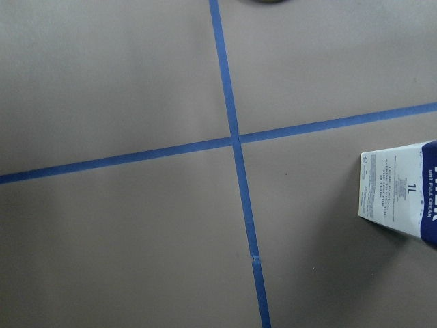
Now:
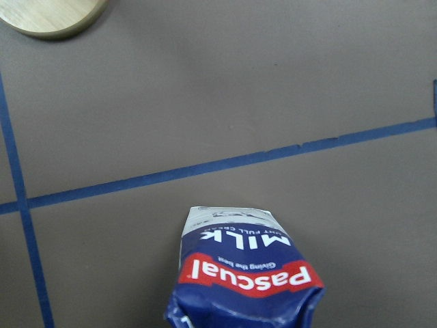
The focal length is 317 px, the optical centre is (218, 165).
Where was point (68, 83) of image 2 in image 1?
[279, 38]
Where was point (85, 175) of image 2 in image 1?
[289, 116]
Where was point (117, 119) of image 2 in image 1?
[319, 70]
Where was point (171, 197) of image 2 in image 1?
[362, 138]
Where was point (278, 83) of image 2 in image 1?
out of view
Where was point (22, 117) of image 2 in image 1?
[239, 66]
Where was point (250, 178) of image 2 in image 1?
[431, 123]
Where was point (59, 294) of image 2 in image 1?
[262, 217]
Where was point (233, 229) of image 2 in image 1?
out of view
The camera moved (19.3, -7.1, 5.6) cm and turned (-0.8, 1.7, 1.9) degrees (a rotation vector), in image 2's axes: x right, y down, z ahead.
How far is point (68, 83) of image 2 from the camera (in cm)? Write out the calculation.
In image 1: (279, 38)
Lens distortion: small
Without the rotation = (279, 38) rotated by (0.8, -1.7, -1.9) degrees = (265, 32)
Parallax in x = 265 - 68 = 197 px
Pixels from centre = 265 - 218 = 47 px
Depth = (focal length × move right - pixels from centre × move ahead) / parallax = (317 × 19.3 - 47 × 5.6) / 197 = (6118.1 - 263.2) / 197 = 5854.9 / 197 = 29.7 cm
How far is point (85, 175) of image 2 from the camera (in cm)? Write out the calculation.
In image 1: (289, 116)
Lens distortion: small
Without the rotation = (289, 116) rotated by (0.8, -1.7, -1.9) degrees = (278, 110)
Parallax in x = 278 - 85 = 193 px
Pixels from centre = 278 - 218 = 60 px
Depth = (focal length × move right - pixels from centre × move ahead) / parallax = (317 × 19.3 - 60 × 5.6) / 193 = (6118.1 - 336) / 193 = 5782.1 / 193 = 30.0 cm
